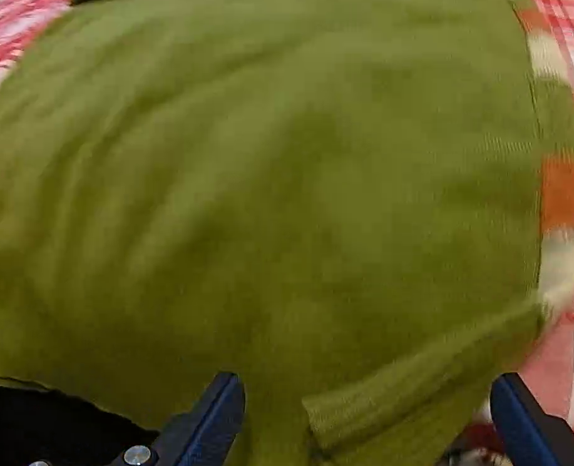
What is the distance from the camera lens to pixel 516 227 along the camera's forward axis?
0.11m

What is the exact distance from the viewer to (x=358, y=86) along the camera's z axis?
151 mm

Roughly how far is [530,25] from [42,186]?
10.70 inches

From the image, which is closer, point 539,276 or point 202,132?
point 539,276

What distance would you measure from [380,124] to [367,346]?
8.2 centimetres

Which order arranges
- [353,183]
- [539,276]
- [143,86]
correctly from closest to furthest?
[539,276] < [353,183] < [143,86]

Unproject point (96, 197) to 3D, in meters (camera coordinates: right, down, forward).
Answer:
(-0.082, -0.016, 0.150)

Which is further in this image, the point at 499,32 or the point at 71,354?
the point at 499,32

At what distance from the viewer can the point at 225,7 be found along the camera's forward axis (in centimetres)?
21.1

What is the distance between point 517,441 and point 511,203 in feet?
0.26

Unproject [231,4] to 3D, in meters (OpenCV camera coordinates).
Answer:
(-0.042, -0.145, 0.213)

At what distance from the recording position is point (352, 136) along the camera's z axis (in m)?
0.14

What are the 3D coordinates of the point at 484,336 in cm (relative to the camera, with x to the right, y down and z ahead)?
(5.5, 2.9, 9.5)

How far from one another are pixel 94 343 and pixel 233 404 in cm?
7.3

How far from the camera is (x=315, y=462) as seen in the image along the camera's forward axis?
0.10m

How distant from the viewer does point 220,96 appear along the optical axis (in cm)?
16.0

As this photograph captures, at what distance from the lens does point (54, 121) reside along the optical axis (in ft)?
0.61

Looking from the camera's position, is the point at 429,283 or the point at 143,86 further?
the point at 143,86

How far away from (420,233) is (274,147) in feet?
0.20

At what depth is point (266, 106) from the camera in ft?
0.50

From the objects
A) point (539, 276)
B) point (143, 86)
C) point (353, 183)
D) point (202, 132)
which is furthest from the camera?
point (143, 86)

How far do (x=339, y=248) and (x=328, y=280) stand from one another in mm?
11

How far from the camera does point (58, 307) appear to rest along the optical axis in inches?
5.51
